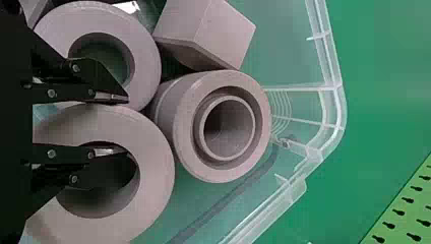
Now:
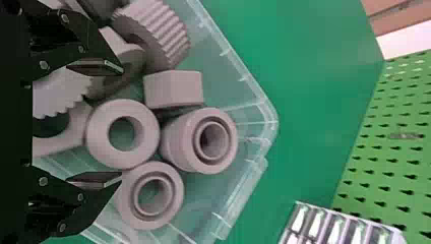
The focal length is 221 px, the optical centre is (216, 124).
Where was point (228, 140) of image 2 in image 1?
[253, 136]
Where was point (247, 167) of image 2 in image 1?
[273, 187]
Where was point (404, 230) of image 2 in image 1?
out of view
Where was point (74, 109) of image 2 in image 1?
out of view
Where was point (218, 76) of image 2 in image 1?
[267, 29]
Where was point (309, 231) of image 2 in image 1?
out of view
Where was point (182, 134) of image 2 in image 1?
[180, 100]
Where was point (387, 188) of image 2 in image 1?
out of view
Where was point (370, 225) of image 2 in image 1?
out of view
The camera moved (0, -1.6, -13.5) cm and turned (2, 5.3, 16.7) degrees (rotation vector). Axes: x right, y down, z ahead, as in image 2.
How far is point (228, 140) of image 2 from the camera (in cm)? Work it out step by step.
Same point in image 1: (253, 136)
Lens distortion: small
Corrected for the turn = (253, 136) rotated by (-2, -5.3, -16.7) degrees = (236, 135)
Disparity in x = 236 - 228 = 8 px, too small to triangulate
Estimated depth ≈ 34.4 cm
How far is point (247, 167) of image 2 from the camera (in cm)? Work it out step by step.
Same point in image 1: (273, 187)
Lens distortion: small
Corrected for the turn = (273, 187) rotated by (-2, -5.3, -16.7) degrees = (269, 178)
Disparity in x = 269 - 247 = 22 px
Pixels from centre = 269 - 216 = 53 px
Depth = (focal length * move right - pixels from centre * move ahead) / disparity = (221 * 0 - 53 * (-13.5)) / 22 = (0 - (-715.5)) / 22 = 715.5 / 22 = 32.5 cm
